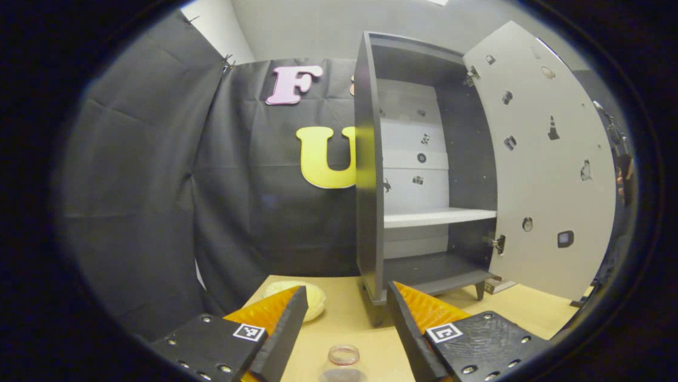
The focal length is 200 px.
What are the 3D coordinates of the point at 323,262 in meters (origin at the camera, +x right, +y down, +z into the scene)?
(-0.072, 0.353, 0.786)

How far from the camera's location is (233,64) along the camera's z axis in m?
0.841

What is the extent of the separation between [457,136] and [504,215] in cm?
39.2

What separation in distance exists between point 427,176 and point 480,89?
0.435 m

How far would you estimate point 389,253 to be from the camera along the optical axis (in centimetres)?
63.8

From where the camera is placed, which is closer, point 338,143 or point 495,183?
point 495,183

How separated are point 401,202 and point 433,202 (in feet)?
0.471

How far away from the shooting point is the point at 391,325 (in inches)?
15.74

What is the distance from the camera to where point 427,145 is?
0.703 m

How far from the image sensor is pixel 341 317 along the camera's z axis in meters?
0.462

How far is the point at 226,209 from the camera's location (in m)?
0.744

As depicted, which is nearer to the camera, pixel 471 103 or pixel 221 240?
pixel 471 103

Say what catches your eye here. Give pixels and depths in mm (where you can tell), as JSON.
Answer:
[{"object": "open cabinet", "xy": [424, 171], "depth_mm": 699}, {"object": "cabinet door", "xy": [544, 171]}, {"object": "bench", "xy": [523, 309]}]

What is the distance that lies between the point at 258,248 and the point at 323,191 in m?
0.409

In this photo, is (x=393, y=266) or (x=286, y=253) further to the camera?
(x=286, y=253)

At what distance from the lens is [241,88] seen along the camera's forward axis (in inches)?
32.11

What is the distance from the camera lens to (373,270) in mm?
406

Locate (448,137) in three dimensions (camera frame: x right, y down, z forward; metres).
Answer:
(0.451, -0.254, 0.679)
